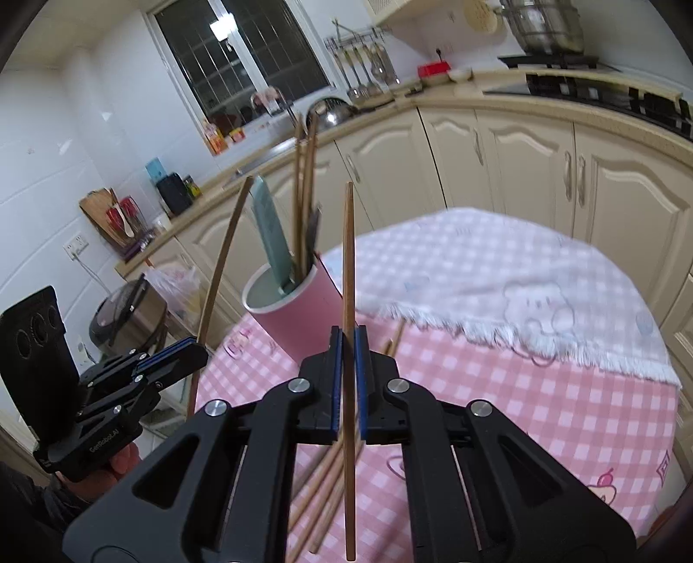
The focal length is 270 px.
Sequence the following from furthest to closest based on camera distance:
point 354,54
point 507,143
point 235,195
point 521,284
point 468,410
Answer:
1. point 354,54
2. point 235,195
3. point 507,143
4. point 521,284
5. point 468,410

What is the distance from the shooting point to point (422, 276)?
1.042 feet

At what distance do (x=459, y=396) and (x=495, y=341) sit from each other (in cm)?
6.1

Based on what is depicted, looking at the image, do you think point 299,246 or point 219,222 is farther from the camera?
point 219,222

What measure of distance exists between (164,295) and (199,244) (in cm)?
30.3

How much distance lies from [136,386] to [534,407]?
0.922ft

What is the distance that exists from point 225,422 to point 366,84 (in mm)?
1842

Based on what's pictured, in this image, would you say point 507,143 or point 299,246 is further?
point 507,143

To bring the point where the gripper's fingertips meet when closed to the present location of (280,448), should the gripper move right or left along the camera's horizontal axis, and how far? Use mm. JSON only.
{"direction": "left", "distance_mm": 18}

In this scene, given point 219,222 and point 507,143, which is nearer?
point 507,143

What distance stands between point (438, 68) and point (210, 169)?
5.158 feet

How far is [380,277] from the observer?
0.348 metres

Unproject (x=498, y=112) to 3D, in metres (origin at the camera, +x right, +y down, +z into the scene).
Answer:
(0.467, -0.481, 0.638)

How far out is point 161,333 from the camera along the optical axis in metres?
0.796

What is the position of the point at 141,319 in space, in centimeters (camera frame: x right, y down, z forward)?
(-70.5, 18.0, 69.7)

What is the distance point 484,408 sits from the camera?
6.3cm

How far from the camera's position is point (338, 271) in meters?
0.397

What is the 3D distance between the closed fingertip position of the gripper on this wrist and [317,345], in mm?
119

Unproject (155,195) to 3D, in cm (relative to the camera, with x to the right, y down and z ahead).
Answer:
(-120.4, -44.4, 130.8)

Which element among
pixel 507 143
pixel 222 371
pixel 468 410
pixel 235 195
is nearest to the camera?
pixel 468 410

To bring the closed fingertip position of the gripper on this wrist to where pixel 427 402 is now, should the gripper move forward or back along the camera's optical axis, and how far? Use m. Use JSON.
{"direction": "back", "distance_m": 0.060}

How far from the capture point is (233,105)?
1.375 metres

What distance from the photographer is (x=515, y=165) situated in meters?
0.709

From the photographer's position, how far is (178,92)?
1.131 meters

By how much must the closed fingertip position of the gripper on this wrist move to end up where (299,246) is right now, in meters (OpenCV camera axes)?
(-0.044, -0.054, 0.101)

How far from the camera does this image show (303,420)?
2.67 inches

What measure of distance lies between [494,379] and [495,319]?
0.200ft
